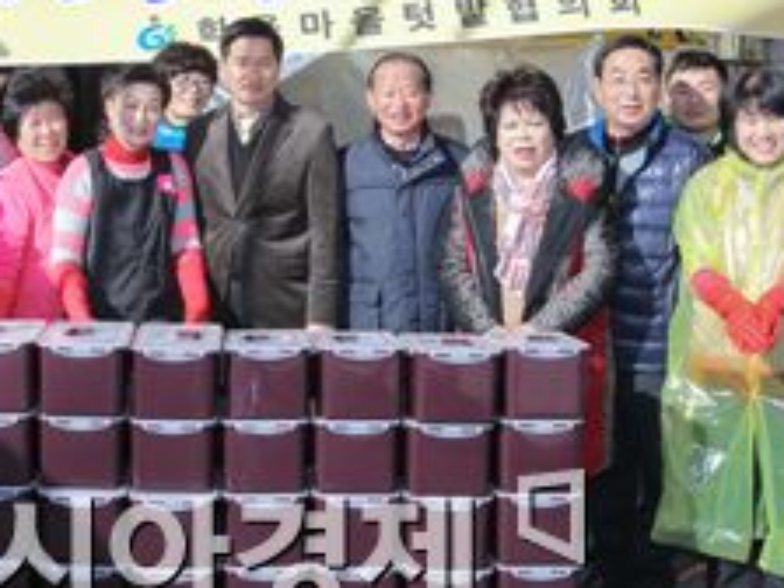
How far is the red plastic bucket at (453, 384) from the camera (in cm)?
349.6
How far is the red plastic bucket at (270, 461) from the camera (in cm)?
352.0
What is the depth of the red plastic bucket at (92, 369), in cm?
353.3
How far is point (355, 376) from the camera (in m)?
3.51
